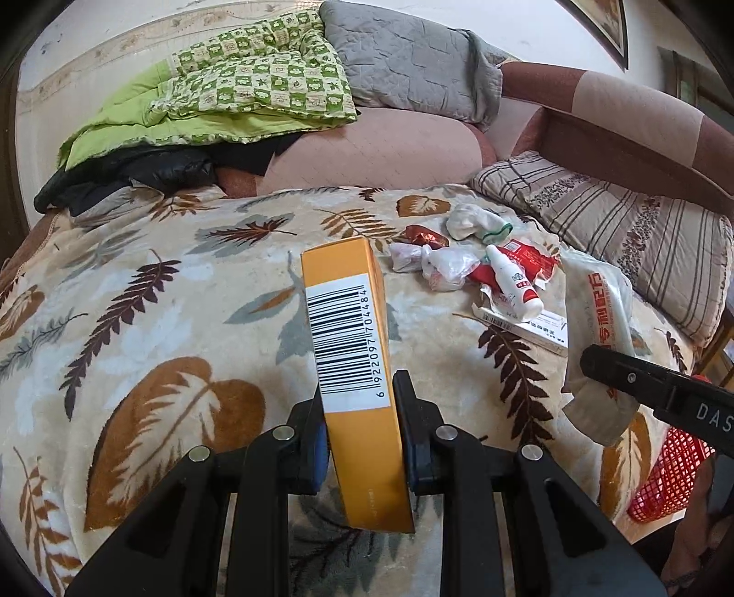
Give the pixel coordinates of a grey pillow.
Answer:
[408, 60]

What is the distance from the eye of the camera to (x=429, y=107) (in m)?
0.689

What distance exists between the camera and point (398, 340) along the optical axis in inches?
9.44

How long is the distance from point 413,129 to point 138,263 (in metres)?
0.688

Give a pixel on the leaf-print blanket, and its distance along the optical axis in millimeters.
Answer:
(152,322), 210 millimeters

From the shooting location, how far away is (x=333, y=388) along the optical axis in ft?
0.283

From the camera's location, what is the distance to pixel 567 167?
2.157ft

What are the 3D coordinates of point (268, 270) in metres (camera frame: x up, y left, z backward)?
(0.038, 0.107, -0.296)

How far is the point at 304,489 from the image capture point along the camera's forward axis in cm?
6.6

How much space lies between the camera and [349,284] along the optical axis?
9.1 centimetres

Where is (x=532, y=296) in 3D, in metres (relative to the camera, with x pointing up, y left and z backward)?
(0.008, -0.162, -0.239)

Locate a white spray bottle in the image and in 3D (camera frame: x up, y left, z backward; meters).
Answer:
(514,283), at (0.022, -0.148, -0.253)

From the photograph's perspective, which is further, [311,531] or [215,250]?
[215,250]

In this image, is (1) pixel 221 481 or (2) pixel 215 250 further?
(2) pixel 215 250

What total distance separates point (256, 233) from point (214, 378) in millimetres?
252

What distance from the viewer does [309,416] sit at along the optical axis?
0.088m

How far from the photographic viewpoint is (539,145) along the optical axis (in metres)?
0.721

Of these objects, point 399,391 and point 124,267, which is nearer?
point 399,391

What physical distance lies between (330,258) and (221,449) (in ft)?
0.442

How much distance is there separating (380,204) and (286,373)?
39.9 cm

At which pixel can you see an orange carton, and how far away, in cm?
(351,331), 8.8 cm
